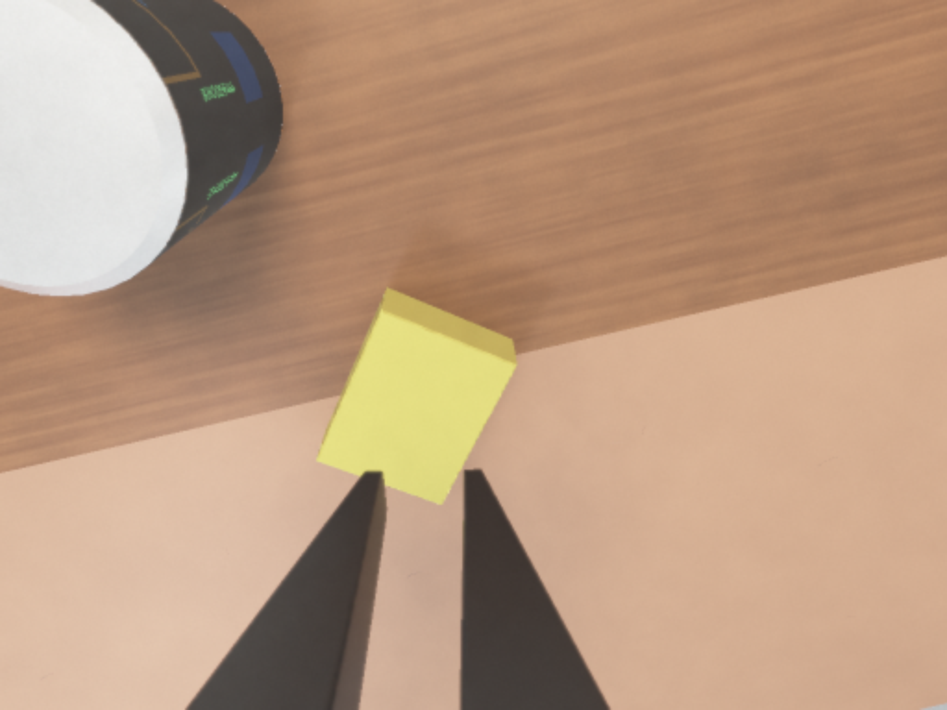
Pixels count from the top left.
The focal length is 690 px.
<question>How much further along its pointing direction must the tool tip go to reach the level of the can at (122, 134)?
A) 31 mm
B) 60 mm</question>
<answer>B</answer>
<question>Which is closer to the end-of-arm tool, the surface at (474, 209) or the surface at (82, 662)?
A) the surface at (82, 662)
B) the surface at (474, 209)</question>
<answer>B</answer>
<question>Is the can at (122, 134) sitting left or right of the fingertips?
A) left
B) right</question>
<answer>A</answer>
<question>Q: lateral offset of the box at (417, 396) from the end effector's fingertips.</question>
<answer>14 mm left</answer>
<question>does the tool need to go right to center on the surface at (494, 274)
A) No
B) Yes</question>
<answer>B</answer>
<question>What's the forward offset of the box at (417, 396) from the fingertips along the tool axis?
A) 270 mm
B) 520 mm
C) 72 mm
D) 140 mm</question>
<answer>D</answer>
